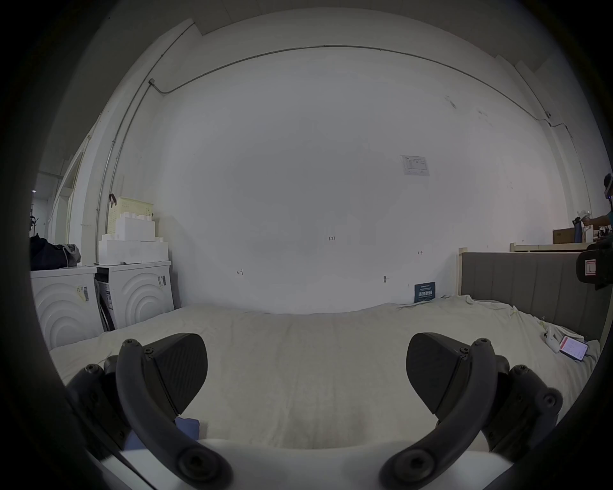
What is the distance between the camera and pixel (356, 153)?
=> In camera coordinates, pixel (356, 153) has a depth of 114.7 centimeters.
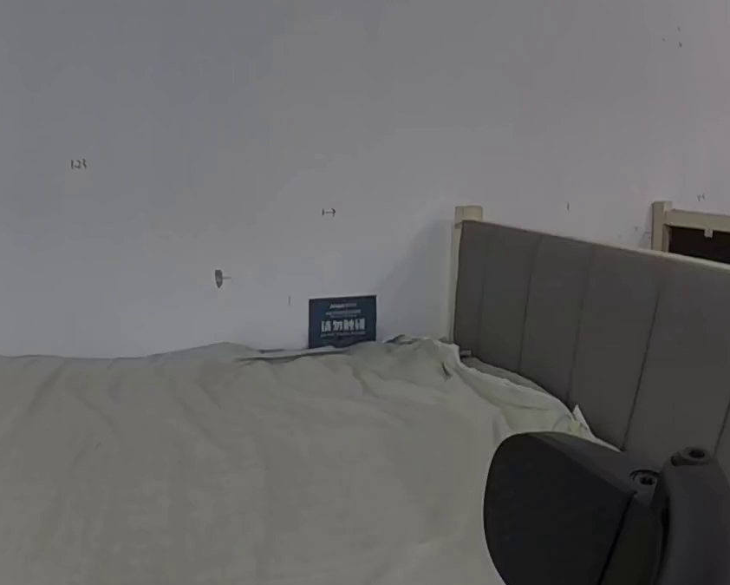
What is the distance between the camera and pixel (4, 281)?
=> In camera coordinates, pixel (4, 281) has a depth of 99.1 centimeters.
